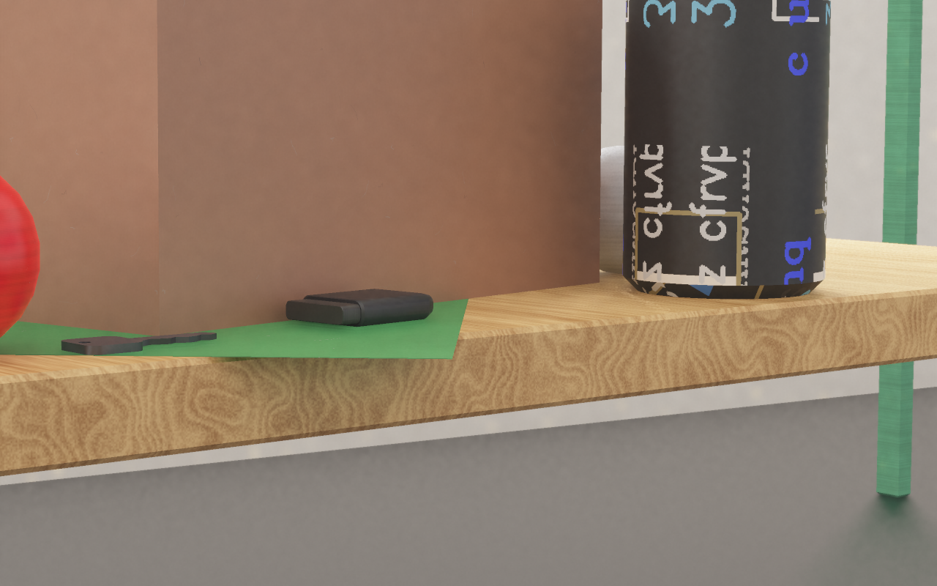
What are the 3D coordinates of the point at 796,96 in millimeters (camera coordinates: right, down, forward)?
(130, -78, 902)

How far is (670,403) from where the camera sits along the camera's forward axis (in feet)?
16.371

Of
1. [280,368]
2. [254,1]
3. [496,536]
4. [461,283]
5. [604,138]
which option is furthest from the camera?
[604,138]

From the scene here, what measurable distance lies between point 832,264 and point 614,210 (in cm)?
13.8

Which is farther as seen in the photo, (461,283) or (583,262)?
(583,262)

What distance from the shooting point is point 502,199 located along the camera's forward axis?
916 mm

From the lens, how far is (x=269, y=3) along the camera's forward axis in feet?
2.629

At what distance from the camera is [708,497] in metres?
4.032

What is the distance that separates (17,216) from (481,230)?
252mm

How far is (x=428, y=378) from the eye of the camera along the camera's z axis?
0.777 metres

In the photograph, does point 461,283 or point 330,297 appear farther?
point 461,283

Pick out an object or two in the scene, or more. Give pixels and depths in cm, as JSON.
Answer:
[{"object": "key", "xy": [127, 343], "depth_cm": 72.5}]

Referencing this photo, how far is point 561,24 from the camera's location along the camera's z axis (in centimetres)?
94.0

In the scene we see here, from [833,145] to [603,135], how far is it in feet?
2.185

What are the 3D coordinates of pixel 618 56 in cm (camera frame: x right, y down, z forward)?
(31.8, -49.9, 482.9)

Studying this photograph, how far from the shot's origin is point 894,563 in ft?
11.467

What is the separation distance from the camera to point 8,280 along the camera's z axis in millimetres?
692

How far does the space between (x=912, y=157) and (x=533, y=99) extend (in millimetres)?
3151
